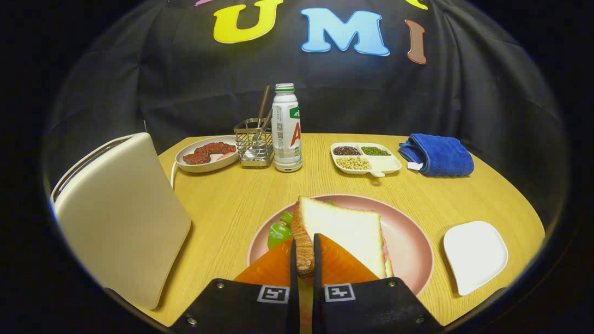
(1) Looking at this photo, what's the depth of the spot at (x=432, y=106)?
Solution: About 635 millimeters
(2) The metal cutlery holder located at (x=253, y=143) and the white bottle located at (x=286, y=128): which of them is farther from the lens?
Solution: The metal cutlery holder
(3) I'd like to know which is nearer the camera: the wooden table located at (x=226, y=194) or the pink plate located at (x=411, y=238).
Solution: The pink plate
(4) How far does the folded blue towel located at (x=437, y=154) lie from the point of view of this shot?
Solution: About 327 millimeters
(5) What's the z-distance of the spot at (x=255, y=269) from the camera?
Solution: About 88 millimeters
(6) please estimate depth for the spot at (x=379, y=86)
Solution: About 619 millimeters
